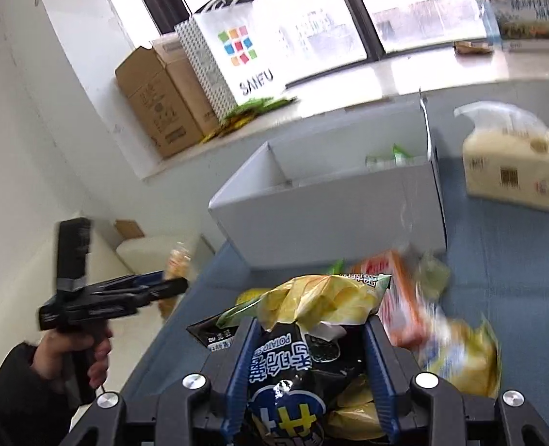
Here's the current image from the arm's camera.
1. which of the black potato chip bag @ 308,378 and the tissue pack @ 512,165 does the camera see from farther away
tissue pack
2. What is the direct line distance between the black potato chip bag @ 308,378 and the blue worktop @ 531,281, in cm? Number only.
26.7
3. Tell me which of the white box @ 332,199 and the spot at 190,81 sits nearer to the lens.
white box @ 332,199
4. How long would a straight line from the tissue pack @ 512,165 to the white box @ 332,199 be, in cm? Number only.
22.7
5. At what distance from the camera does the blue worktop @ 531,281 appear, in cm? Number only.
20.6
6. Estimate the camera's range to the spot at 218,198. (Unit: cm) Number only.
42.0
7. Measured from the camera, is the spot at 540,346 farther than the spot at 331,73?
no
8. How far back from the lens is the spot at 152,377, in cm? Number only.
35.8
